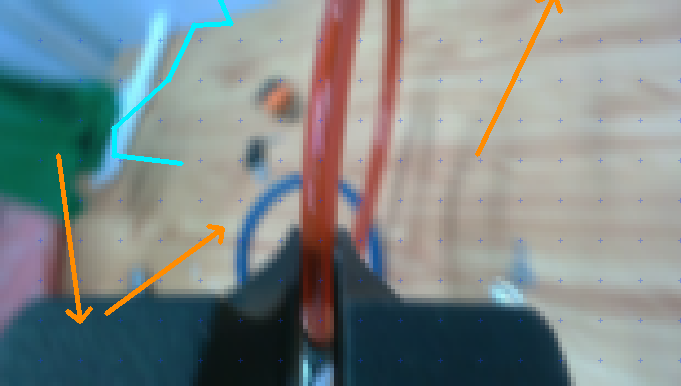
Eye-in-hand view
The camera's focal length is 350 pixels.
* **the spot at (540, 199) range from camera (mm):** 305
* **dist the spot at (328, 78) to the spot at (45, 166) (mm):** 478
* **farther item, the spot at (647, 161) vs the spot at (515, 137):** spot at (515, 137)
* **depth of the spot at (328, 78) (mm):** 108
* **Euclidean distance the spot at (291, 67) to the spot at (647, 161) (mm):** 438
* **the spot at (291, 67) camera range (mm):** 524
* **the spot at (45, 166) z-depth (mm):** 423
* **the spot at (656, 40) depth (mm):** 314
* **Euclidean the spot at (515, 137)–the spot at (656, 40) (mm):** 147
